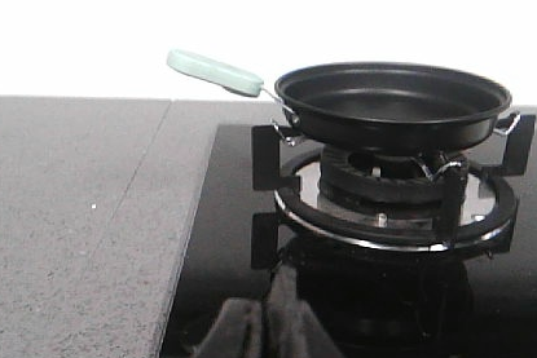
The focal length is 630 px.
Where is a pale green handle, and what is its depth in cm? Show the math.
Position in the image: (238, 80)
Edge pixels: (169, 56), (260, 88)
Apparent size = √((260 − 169)² + (88 − 56)²) = 96 px
Actual size ≈ 6.1 cm
Depth = focal length × actual size / apparent size = 630 × 6.1 / 96 = 40.0 cm
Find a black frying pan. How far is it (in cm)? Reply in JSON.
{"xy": [391, 109], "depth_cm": 51.0}
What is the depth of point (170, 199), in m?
0.494
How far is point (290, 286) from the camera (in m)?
0.127
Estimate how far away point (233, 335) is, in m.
0.106
